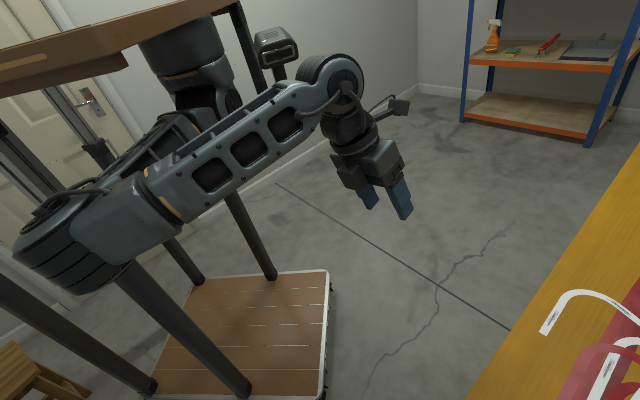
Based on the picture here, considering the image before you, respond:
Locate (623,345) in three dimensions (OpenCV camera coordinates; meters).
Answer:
(0.475, 0.228, 0.462)

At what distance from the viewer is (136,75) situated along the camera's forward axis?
1.59 meters

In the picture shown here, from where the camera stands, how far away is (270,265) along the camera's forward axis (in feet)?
4.68

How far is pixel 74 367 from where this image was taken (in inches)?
59.33

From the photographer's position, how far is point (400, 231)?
174.1 cm

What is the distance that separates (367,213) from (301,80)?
5.284 feet

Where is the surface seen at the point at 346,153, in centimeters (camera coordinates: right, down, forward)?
(3.6, -6.3, 40.1)

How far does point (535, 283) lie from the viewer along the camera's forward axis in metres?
1.33

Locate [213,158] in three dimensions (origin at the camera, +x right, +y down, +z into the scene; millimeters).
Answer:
(-119, -46, 329)

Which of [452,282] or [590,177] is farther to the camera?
[590,177]

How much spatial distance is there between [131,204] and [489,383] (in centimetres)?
56.1

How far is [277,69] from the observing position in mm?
791

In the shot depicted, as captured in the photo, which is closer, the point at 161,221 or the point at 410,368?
the point at 161,221

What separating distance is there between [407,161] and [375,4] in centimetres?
133.4

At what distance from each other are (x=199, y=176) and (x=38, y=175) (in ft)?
1.26

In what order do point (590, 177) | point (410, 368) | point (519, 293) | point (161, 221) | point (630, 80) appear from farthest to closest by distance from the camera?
1. point (630, 80)
2. point (590, 177)
3. point (519, 293)
4. point (410, 368)
5. point (161, 221)

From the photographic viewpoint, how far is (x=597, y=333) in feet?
1.59

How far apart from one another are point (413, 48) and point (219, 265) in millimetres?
2680

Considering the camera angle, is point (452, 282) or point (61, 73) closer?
point (61, 73)

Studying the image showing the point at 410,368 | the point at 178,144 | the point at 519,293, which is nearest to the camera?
the point at 178,144

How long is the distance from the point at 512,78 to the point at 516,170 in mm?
1033

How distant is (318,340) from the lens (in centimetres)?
120.0

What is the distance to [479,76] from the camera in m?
2.66
